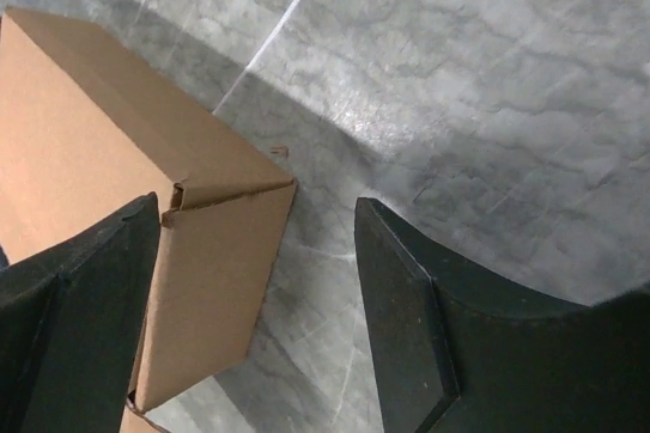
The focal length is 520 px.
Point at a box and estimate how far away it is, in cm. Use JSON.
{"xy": [104, 139], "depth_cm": 18.5}
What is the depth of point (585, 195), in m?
0.12
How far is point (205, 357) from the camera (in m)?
0.20
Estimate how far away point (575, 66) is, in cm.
11.7
